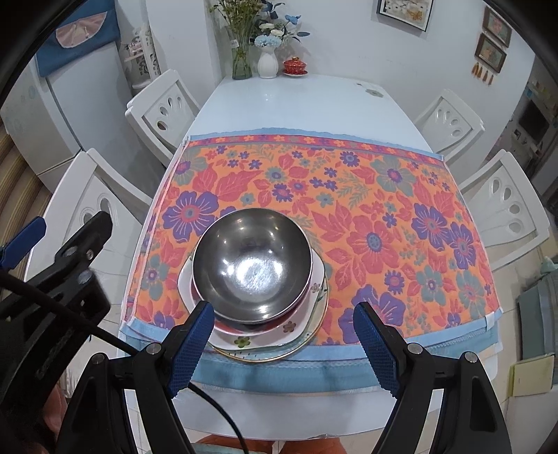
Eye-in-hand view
(1) Are the camera and the worktop @ column 296, row 101 separated by more than 13 inches?
Solution: Yes.
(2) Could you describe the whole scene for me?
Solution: A white table with white chairs around it is partly covered by an orange and pink floral cloth with a blue border, and a metal bowl sits on stacked plates near the front. Vases of flowers and a small red dish stand at the far end, with framed pictures on the white walls behind. Black gripper parts and a cable fill the near edges of the view.
(3) Tell me if the red-rimmed bowl @ column 223, row 326 is farther away than the flowered cloth @ column 383, row 209.
Solution: No.
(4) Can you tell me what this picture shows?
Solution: A black gripper reaches over a white table where a shiny metal bowl sits on stacked plates on a bright floral cloth.
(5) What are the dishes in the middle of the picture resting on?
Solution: A floral cloth on a white table
